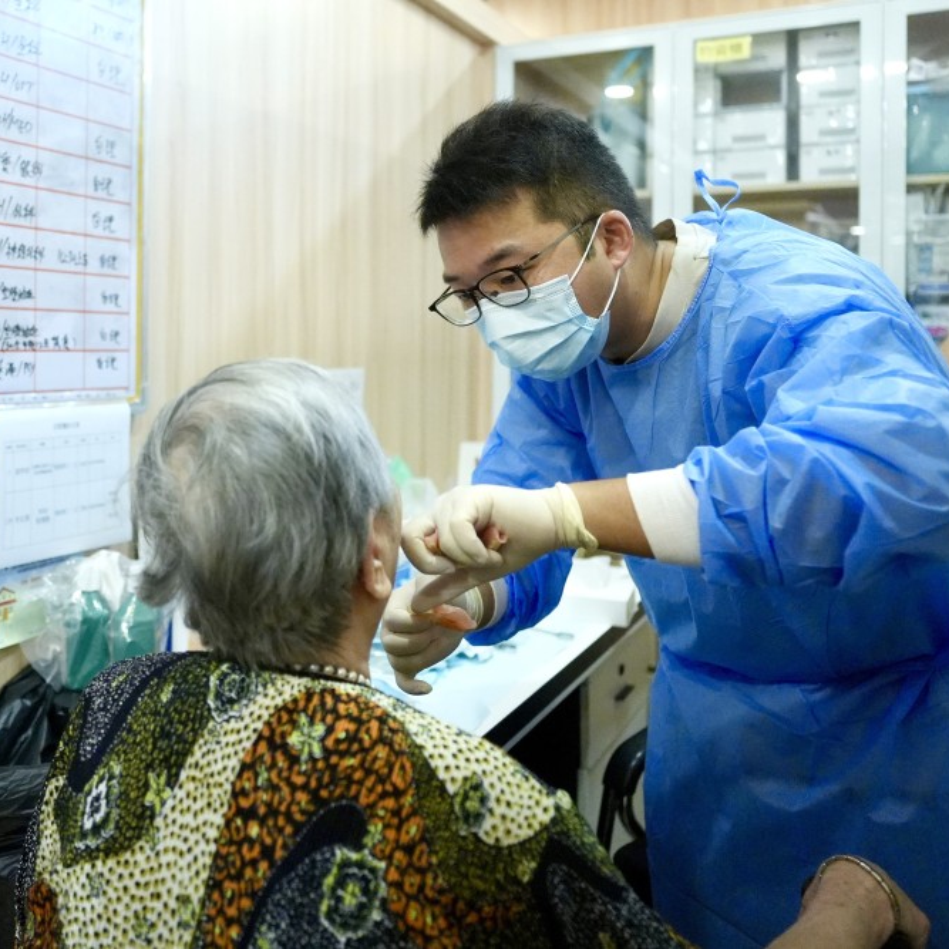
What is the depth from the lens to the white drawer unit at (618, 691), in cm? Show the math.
Opposite edges: (626, 631), (602, 766)
Real size parallel to the image plane ≈ 30.7 cm
Size in pixels = sqrt((626 - 602)^2 + (766 - 631)^2) = 137 px
Focal length ≈ 1070 px
Distance = focal length * real size / size in pixels = 1070 * 30.7 / 137 = 239.8 cm
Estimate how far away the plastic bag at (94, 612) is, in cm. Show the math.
Opposite edges: (20, 646), (138, 582)
Real size parallel to the image plane ≈ 20.5 cm
Size in pixels = sqrt((138 - 20)^2 + (646 - 582)^2) = 134 px
Distance = focal length * real size / size in pixels = 1070 * 20.5 / 134 = 163.7 cm
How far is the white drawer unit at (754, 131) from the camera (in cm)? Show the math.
Opposite edges: (714, 129), (786, 128)
Real size parallel to the image plane ≈ 20.3 cm
Size in pixels = sqrt((786 - 714)^2 + (129 - 128)^2) = 72 px
Distance = focal length * real size / size in pixels = 1070 * 20.3 / 72 = 301.7 cm
